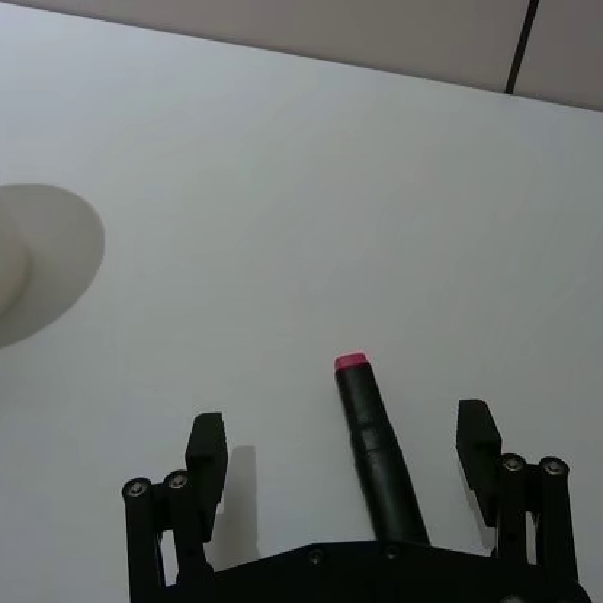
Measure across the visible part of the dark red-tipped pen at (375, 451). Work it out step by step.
Real size: about 1.5 cm
Endpoints: (355, 458), (396, 446)
Apparent size = sqrt((396 - 355)^2 + (458 - 446)^2) = 43 px
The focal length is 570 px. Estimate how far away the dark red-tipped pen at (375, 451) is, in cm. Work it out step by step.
Depth = focal length * real size / apparent size = 570 * 1.5 / 43 = 19.9 cm
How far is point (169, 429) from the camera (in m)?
0.209
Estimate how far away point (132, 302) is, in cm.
23.8
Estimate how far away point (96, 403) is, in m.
0.212
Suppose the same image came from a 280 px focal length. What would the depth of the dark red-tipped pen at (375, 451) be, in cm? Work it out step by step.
Depth = focal length * real size / apparent size = 280 * 1.5 / 43 = 9.8 cm
